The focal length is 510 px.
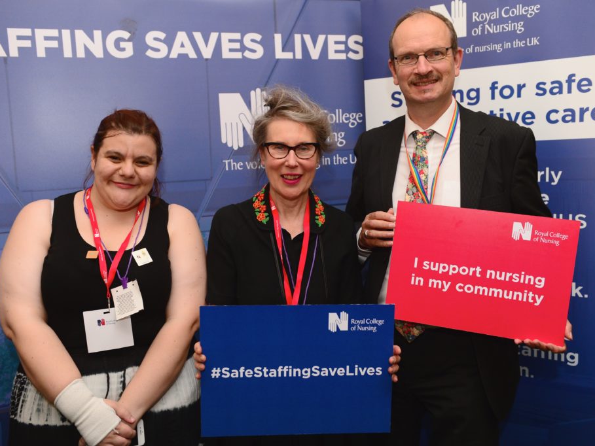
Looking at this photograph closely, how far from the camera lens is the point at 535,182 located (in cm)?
207

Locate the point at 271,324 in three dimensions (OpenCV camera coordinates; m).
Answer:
(-0.09, 0.36, 1.84)

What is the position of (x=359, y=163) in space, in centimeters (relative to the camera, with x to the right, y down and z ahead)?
(29, -28, 241)

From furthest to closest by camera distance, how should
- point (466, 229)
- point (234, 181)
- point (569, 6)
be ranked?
point (234, 181), point (569, 6), point (466, 229)

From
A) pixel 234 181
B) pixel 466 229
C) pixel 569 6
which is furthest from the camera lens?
pixel 234 181

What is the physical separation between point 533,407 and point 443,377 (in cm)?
106

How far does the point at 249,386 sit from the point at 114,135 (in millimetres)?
1094

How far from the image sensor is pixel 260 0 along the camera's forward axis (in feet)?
10.0

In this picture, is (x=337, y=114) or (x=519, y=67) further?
(x=337, y=114)

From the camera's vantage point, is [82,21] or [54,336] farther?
[82,21]

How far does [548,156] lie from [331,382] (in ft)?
5.50

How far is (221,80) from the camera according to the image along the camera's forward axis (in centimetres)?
304

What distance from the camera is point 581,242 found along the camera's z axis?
2641 mm

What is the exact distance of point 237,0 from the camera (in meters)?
3.01

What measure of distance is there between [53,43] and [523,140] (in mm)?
2376

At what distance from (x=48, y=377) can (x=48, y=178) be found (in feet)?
4.29

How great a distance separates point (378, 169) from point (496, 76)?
1020mm

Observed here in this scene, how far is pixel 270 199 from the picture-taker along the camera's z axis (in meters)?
2.16

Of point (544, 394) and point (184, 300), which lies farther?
point (544, 394)

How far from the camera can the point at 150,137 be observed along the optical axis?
2.06 metres

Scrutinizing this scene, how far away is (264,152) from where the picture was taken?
214 cm

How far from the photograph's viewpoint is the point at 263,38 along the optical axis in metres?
3.09

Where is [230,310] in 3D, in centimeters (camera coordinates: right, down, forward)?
(-24, 31, 181)
